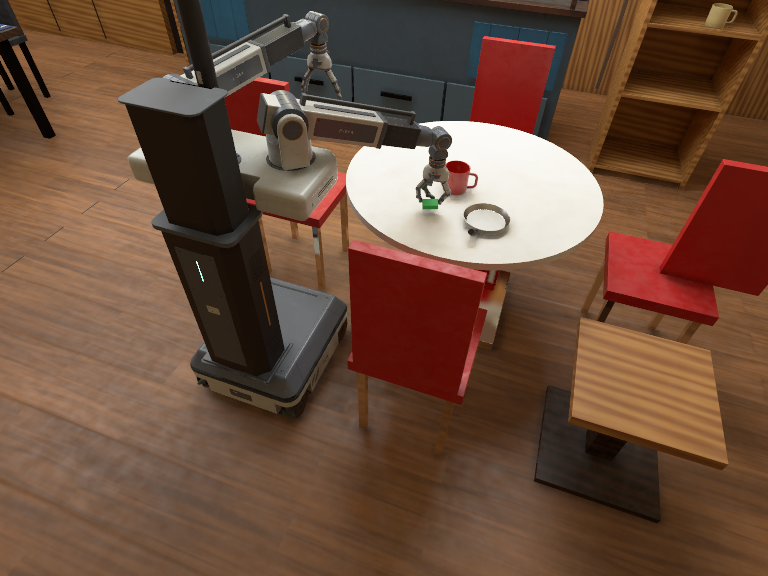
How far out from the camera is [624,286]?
188.1cm

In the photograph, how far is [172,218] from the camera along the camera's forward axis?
135.8 centimetres

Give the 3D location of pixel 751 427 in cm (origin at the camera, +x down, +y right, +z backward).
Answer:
(58.3, 153.7, -199.0)

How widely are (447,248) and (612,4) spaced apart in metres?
3.502

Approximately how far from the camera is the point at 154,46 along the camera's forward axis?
4796 mm

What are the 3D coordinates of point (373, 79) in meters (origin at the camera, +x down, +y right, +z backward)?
(-1.530, -0.077, -3.492)

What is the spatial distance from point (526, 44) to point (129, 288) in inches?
93.40

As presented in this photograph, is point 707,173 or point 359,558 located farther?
point 707,173

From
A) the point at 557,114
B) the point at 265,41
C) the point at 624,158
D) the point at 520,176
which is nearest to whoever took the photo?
the point at 265,41

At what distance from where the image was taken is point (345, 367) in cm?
215.8

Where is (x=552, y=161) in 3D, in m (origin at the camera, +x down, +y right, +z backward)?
(-0.553, 0.736, -2.080)

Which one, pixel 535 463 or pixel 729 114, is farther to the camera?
pixel 729 114

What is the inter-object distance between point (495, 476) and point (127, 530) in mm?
1334

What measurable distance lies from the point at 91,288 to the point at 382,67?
7.860 feet

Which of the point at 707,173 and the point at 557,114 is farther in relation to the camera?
the point at 557,114

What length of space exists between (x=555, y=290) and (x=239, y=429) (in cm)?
171.3

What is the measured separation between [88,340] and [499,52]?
246.2 centimetres

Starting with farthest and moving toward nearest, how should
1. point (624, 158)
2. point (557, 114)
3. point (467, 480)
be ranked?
point (557, 114)
point (624, 158)
point (467, 480)

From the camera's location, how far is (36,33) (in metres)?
5.141

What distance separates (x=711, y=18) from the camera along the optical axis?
8.612ft

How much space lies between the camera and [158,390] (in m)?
2.052

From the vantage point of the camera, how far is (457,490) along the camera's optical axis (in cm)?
177.8

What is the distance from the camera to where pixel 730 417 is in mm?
2021
